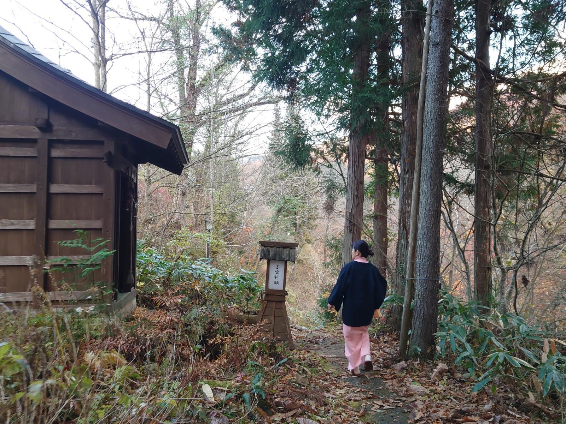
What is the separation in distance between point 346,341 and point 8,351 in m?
5.06

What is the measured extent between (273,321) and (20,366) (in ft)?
16.8

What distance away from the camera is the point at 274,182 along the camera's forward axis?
2017 cm

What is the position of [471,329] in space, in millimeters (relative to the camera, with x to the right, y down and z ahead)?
(2804, 1752, 6171)

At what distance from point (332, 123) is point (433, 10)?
3617mm

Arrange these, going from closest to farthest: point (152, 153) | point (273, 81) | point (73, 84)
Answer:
point (73, 84) → point (152, 153) → point (273, 81)

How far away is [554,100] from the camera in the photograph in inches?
325

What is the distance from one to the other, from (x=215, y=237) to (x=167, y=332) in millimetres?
13298

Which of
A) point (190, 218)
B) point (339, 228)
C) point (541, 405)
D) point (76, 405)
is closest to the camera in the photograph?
point (76, 405)

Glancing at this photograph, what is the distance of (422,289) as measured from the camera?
6600 mm

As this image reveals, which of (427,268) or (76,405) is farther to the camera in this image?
(427,268)

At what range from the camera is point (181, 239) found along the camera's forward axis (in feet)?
49.0

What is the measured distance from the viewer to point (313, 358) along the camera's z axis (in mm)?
7522

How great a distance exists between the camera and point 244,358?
5377 mm

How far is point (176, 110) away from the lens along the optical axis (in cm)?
1461

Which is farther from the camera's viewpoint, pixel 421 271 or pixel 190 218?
pixel 190 218

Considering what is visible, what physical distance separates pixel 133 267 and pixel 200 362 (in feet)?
13.9

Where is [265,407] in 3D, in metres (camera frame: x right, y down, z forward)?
(-0.18, 2.00, 4.25)

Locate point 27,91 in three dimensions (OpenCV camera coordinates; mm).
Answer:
(-3665, -1732, 5957)

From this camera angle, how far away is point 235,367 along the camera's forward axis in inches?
197

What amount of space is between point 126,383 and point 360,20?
8002mm

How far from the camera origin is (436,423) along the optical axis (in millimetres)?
4626

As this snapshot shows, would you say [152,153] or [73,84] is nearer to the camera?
[73,84]
